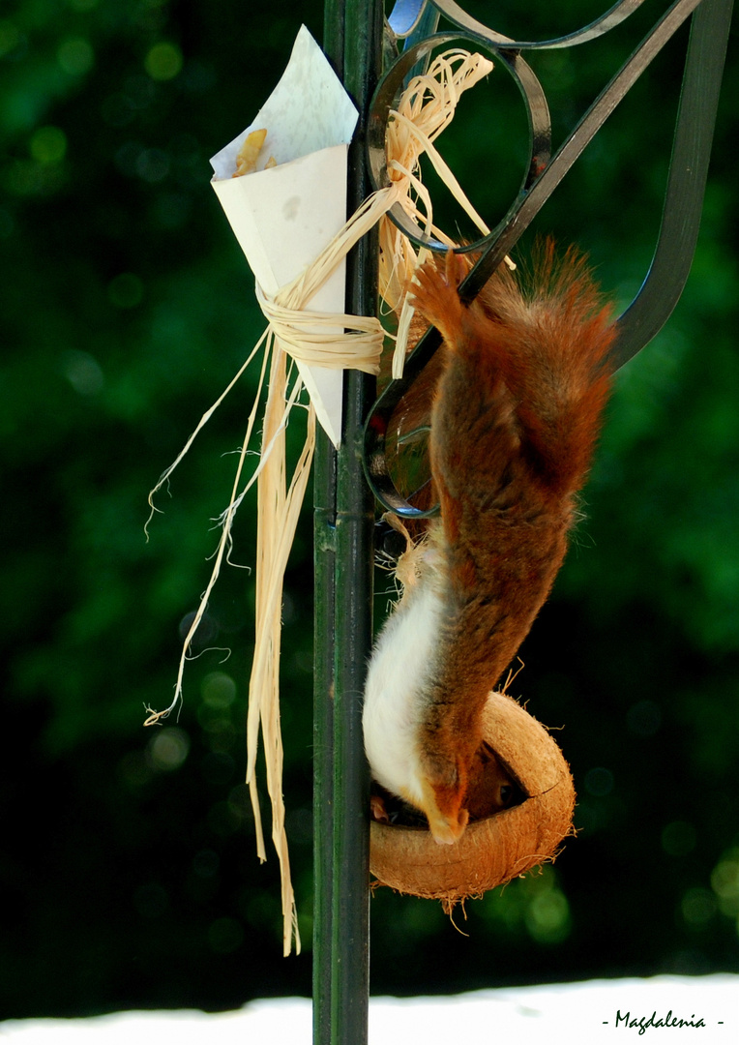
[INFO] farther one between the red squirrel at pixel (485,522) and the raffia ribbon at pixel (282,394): The raffia ribbon
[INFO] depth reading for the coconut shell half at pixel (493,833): 74.9cm
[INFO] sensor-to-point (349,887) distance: 72.3cm
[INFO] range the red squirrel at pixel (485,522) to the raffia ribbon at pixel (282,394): 16.1cm
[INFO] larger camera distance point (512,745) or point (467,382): Point (512,745)
